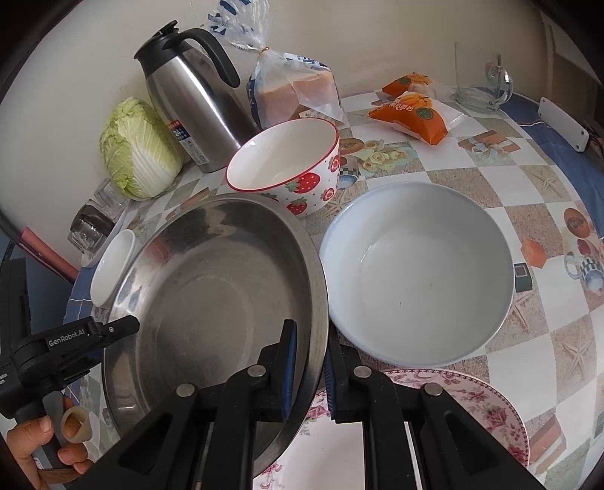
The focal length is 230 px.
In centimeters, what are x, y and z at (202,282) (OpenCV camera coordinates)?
(-9.5, 1.5, 19.7)

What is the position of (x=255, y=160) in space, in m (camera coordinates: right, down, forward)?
(-0.056, -0.116, 0.232)

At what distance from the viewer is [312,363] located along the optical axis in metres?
0.099

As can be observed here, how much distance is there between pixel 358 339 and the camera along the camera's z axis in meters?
0.104

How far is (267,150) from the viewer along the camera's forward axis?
0.773 ft

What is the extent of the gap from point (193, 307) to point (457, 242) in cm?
21.8

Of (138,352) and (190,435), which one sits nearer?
(190,435)

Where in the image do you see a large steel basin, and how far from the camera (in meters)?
(211,302), 0.185 meters

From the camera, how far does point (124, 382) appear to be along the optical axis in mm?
151

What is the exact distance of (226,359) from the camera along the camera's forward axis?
15.7 cm

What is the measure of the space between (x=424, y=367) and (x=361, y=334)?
1.52 inches

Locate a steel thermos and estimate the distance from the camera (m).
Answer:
(189, 94), 0.236 m

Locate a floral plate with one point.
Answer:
[497,420]

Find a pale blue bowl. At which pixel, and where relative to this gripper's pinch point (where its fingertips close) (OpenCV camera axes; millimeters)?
(419,271), offset (78, -32, 18)

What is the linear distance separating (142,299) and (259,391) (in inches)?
8.04

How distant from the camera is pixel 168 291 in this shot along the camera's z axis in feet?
0.677

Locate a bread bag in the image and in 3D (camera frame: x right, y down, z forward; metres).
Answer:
(298,91), at (-0.009, -0.217, 0.228)

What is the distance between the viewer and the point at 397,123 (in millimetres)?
233

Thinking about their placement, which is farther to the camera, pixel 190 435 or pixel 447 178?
pixel 447 178

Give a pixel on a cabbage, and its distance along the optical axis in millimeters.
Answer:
(140, 151), 287 millimeters

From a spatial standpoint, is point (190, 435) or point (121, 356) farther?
point (121, 356)

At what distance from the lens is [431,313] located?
5.31 inches

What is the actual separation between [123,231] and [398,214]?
33.4 centimetres
